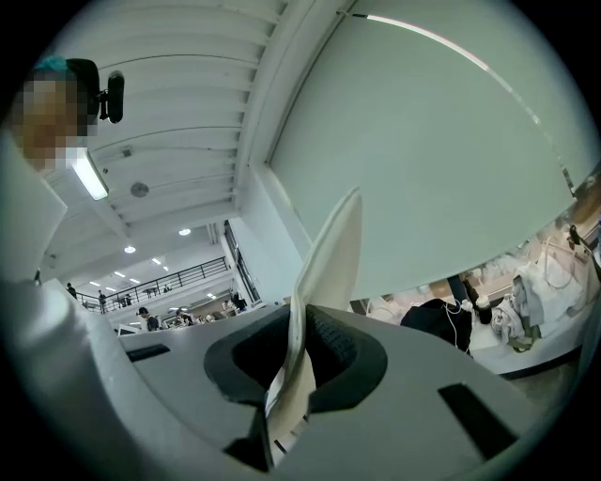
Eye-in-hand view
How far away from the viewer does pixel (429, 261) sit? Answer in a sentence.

I'd say 24.9 in.

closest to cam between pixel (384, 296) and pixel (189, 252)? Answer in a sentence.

That's pixel (384, 296).

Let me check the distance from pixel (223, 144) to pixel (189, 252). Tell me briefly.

About 269.8 in.

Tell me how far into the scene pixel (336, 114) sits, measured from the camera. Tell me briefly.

About 31.8 in from the camera.

